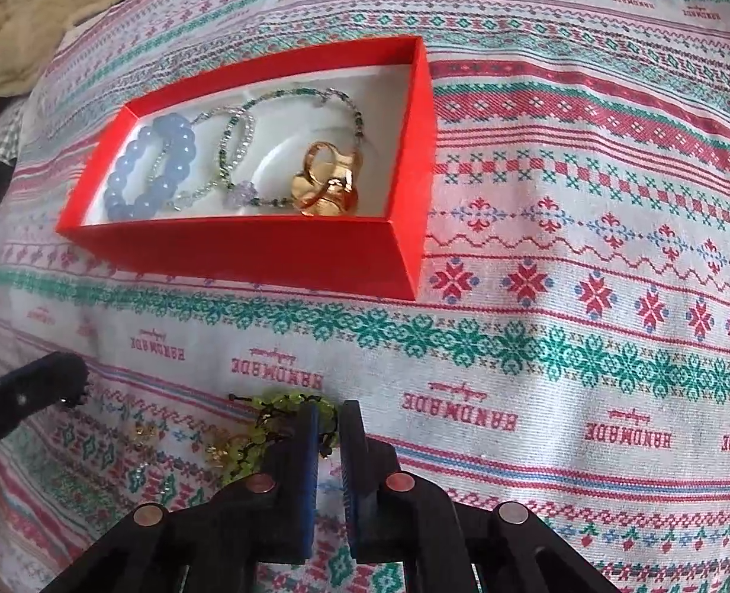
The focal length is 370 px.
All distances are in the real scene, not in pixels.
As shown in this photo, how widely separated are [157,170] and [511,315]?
0.569ft

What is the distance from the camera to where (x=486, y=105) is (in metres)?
0.158

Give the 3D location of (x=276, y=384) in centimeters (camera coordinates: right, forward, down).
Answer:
(-3.4, 13.5, 3.4)

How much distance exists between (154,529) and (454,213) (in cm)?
14.6

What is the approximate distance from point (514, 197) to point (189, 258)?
0.137m

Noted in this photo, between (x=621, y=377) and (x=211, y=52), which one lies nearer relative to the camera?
(x=621, y=377)

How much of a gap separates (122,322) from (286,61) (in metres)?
0.157

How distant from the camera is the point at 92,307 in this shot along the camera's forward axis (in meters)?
0.179

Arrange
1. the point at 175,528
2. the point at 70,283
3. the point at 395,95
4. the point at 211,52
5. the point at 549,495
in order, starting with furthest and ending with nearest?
the point at 211,52 > the point at 70,283 > the point at 395,95 > the point at 549,495 > the point at 175,528

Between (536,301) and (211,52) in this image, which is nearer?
(536,301)

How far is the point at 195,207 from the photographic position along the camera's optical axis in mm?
138

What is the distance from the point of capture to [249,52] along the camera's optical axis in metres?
0.206

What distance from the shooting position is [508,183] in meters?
0.142

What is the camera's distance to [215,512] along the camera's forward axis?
0.063 m

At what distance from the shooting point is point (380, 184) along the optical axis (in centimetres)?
11.8

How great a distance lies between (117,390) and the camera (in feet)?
0.509

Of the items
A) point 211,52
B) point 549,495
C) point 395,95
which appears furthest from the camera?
point 211,52

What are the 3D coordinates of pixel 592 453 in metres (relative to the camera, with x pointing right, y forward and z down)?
(0.082, 0.102, 0.053)

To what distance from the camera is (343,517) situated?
0.367ft

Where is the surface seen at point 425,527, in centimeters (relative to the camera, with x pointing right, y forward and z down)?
(1.3, 6.2, 4.5)

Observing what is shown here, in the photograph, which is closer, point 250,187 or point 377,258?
point 377,258

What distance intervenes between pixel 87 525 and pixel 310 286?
0.175 metres

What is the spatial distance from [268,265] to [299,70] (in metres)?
0.093
